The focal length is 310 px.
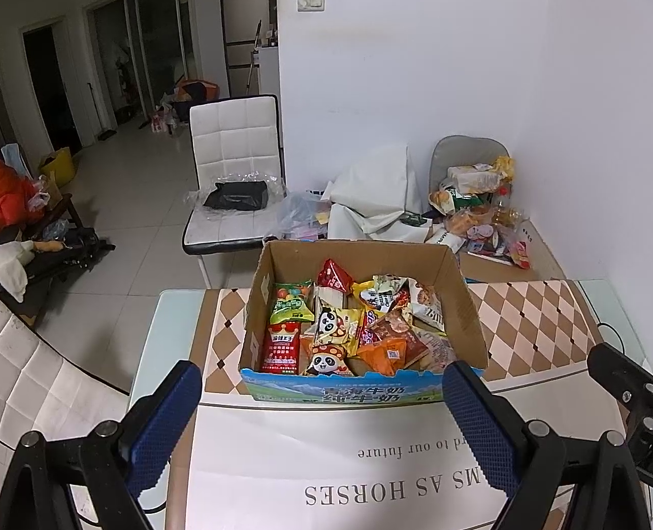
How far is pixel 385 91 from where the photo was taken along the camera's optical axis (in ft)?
3.21

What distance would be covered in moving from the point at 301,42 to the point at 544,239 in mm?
1111

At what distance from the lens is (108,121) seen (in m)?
3.27

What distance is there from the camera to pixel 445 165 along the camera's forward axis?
3.720 feet

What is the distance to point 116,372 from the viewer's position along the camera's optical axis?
3.707ft

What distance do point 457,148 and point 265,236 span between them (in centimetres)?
81.9

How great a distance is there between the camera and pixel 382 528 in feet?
1.00

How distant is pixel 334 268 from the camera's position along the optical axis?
544 millimetres

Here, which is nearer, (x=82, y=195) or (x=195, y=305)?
(x=195, y=305)

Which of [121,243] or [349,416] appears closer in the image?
[349,416]

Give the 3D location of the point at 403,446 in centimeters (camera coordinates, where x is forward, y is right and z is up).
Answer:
(39.0, 11.4, -26.4)

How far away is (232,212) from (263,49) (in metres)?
1.46

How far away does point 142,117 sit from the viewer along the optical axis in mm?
3495

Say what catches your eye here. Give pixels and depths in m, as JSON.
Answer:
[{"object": "checked cloth", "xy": [536, 320], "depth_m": 0.545}, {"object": "open cardboard box", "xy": [468, 307], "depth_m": 0.448}]

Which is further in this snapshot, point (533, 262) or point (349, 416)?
point (533, 262)

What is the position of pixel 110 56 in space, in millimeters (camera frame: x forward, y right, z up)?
(2907, -3072, 3036)

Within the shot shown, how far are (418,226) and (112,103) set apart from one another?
4720 mm

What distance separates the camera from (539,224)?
1.00 m
